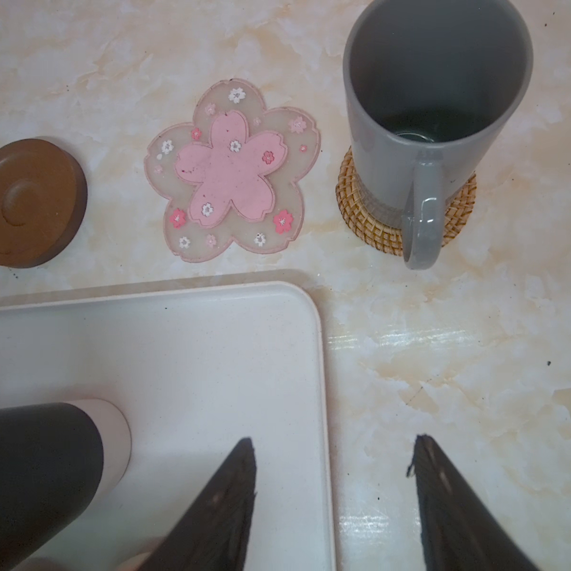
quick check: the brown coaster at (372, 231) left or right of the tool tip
right
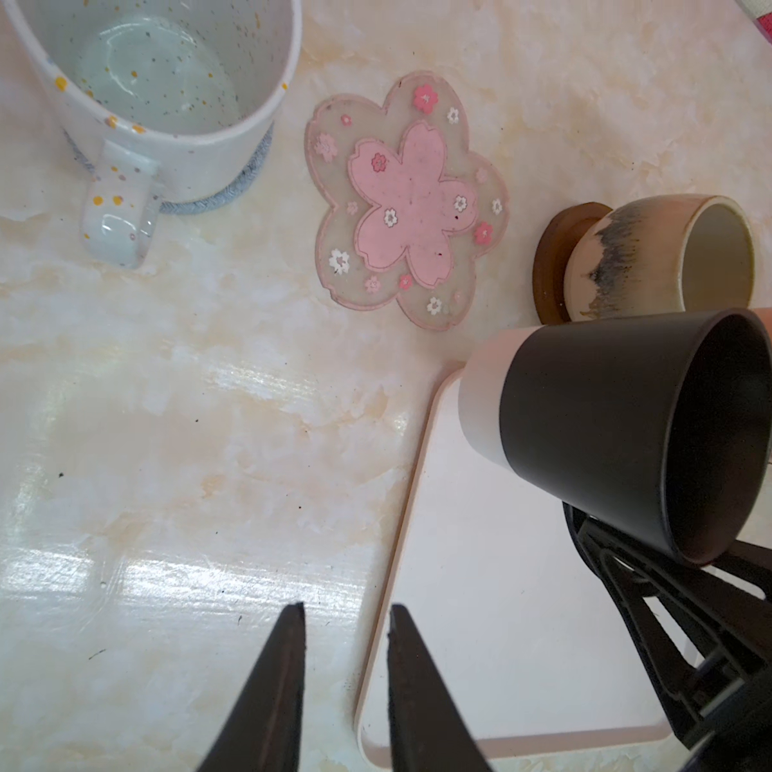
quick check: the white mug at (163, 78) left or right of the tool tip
left
